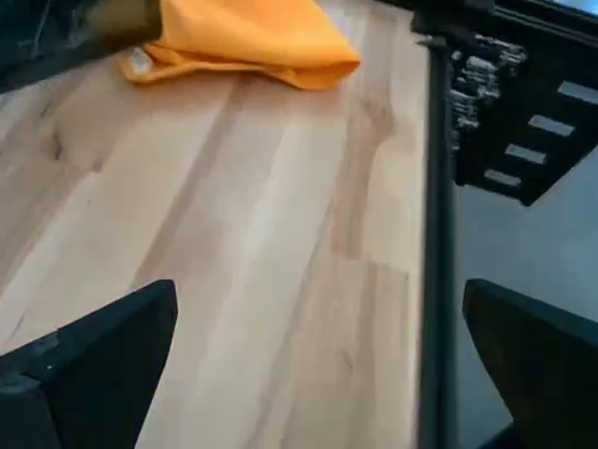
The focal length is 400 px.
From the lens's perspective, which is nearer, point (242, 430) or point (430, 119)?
point (242, 430)

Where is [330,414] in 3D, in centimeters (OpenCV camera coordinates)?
(1.4, 8.3, 17.5)

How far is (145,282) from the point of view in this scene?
189 mm

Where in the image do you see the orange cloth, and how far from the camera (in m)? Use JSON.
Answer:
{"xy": [241, 45], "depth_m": 0.265}

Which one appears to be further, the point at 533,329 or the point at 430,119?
the point at 430,119

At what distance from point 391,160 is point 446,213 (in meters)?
0.051

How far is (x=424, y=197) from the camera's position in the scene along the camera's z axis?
257mm

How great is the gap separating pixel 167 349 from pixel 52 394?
42 mm

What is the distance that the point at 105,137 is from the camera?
0.232 meters

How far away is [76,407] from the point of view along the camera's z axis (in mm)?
62

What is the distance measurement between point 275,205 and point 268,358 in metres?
0.087

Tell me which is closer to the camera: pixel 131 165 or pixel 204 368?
pixel 204 368

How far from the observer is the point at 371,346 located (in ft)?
0.645

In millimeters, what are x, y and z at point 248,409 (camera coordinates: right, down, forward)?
(-21, 78, 168)

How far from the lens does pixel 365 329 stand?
0.657 ft

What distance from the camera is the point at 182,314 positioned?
18.5cm

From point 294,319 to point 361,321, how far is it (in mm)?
34

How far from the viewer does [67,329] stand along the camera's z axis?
71 millimetres
